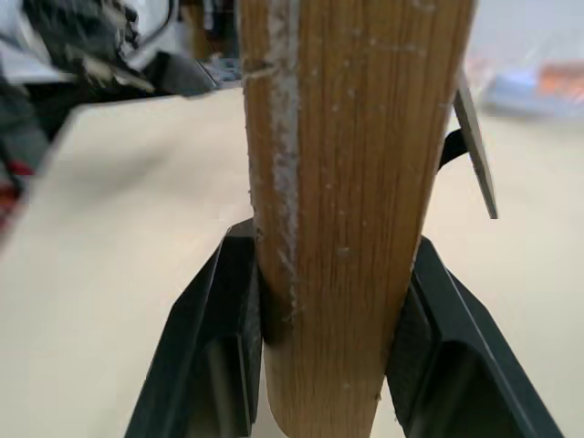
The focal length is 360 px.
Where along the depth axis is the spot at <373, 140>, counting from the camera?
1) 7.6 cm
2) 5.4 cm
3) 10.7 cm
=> 2
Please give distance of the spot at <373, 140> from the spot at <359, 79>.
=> 0.9 cm
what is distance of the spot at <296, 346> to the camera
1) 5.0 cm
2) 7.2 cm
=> 2
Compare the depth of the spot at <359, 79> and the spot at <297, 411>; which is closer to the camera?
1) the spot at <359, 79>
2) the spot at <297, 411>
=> 1
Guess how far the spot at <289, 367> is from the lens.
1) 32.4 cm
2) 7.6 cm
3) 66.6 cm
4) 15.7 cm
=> 2
